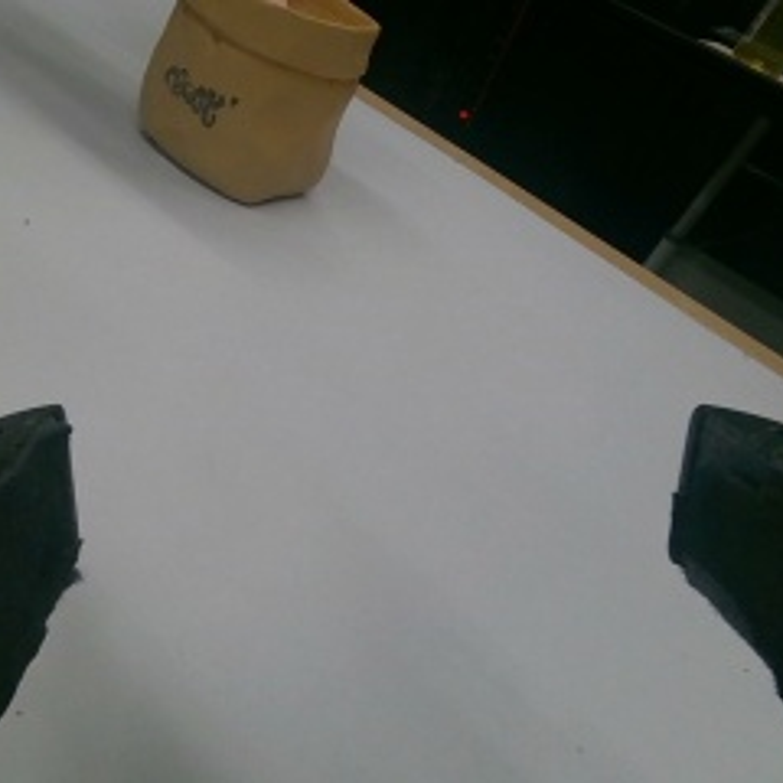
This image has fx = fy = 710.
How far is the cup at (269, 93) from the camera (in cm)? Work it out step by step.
True size: about 8.0 cm
Edges: (153, 48), (339, 120)
Size in pixels = sqrt((339 - 153)^2 + (120 - 48)^2) = 199 px
Depth = focal length * true size / size in pixels = 710 * 8.0 / 199 = 28.5 cm
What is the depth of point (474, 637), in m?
0.168
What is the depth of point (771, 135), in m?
1.423
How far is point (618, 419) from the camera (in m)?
0.270
